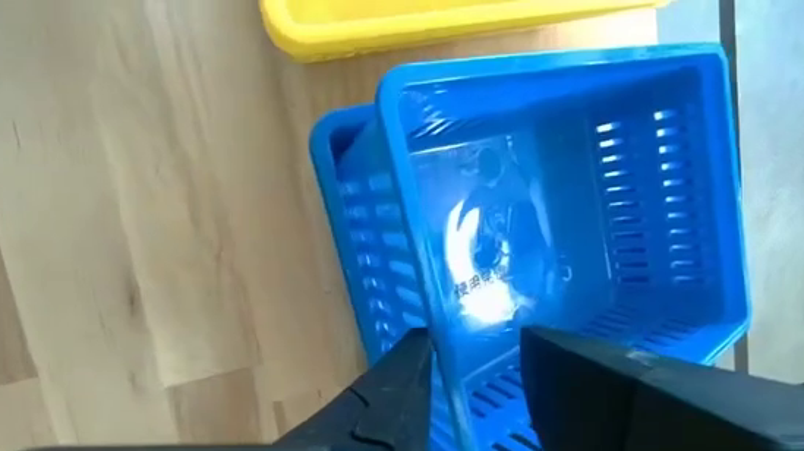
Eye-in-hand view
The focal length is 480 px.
<question>How distant is the blue basket at (530, 188) from the gripper fingertips (mm)?</question>
<answer>187</answer>
<question>How far must the arm move sideways so the gripper is aligned with the yellow basket at (322, 30) (mm)? Count left as positive.</question>
<answer>+44</answer>
<question>Tool tip moves 30 millimeters along its heading. Still short of the yellow basket at (322, 30) afterwards?</question>
<answer>Yep</answer>
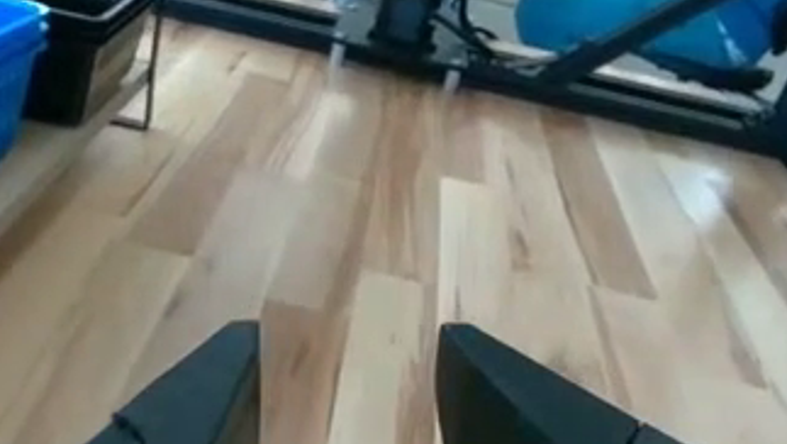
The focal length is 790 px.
<question>How distant is the black basket at (93, 42) from the gripper fingertips (mm)?</question>
<answer>324</answer>
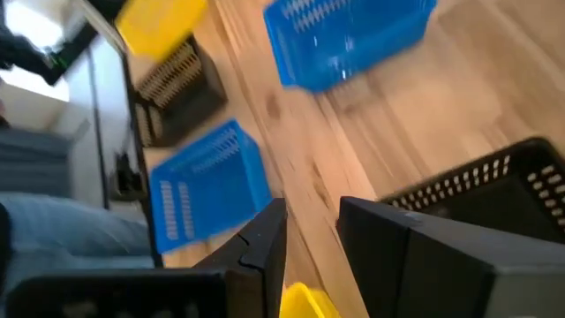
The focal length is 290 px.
<question>How distant is the black basket at (179, 93) from the gripper fingertips (mm)?</question>
<answer>418</answer>
